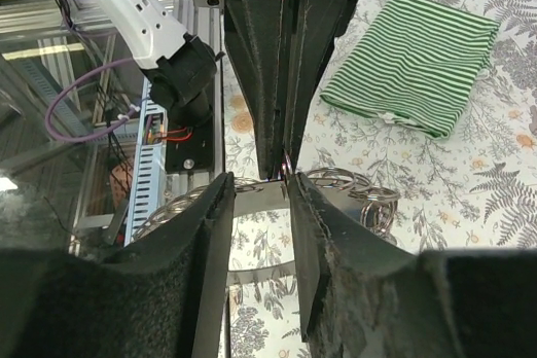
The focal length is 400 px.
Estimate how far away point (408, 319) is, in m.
0.04
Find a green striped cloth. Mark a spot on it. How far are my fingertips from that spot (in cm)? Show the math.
Where the fingertips would meet: pixel (263, 179), depth: about 14.9 cm
Green striped cloth: pixel (408, 75), depth: about 62.1 cm
Forward = object depth - fingertip depth = 62.1 - 14.9 = 47.2 cm
Right of the fingertips: about 22.3 cm
Down from the fingertips: about -10.1 cm
Total distance = sqrt(forward^2 + right^2 + down^2) = sqrt(47.2^2 + 22.3^2 + (-10.1)^2) = 53.2 cm
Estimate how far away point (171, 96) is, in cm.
51.2
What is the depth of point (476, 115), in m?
0.58
